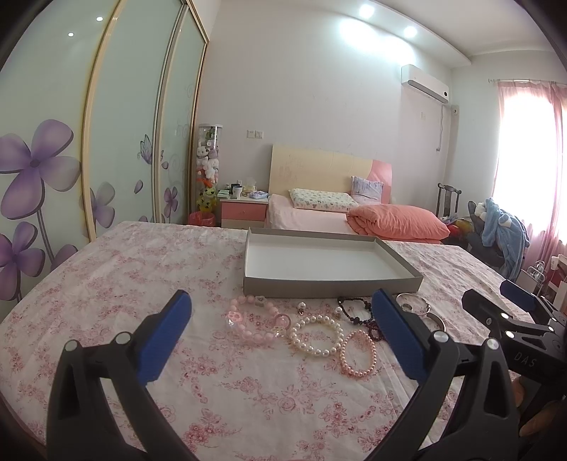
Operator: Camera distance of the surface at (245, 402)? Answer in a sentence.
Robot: The surface at (245, 402) is at a depth of 15 cm.
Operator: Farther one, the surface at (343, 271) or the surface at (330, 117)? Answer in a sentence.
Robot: When the surface at (343, 271) and the surface at (330, 117) are compared by camera distance, the farther is the surface at (330, 117).
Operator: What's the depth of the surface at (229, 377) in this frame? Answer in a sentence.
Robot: The surface at (229, 377) appears at a camera distance of 18 cm.
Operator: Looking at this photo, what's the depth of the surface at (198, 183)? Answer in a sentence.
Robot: The estimated depth of the surface at (198, 183) from the camera is 205 cm.
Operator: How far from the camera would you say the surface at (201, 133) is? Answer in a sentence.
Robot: Relative to the camera, the surface at (201, 133) sits at a depth of 193 cm.
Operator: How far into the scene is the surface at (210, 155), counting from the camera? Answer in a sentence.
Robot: The surface at (210, 155) has a depth from the camera of 199 cm.
